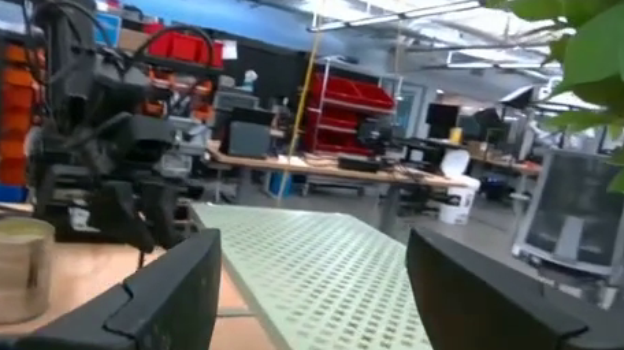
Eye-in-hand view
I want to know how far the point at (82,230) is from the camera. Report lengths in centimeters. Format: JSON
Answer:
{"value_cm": 65.4}
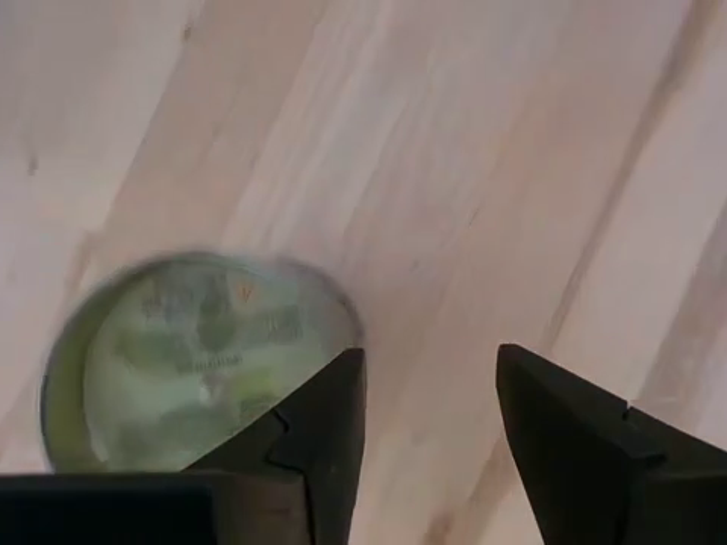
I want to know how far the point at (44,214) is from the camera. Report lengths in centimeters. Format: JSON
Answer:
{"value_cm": 21.9}
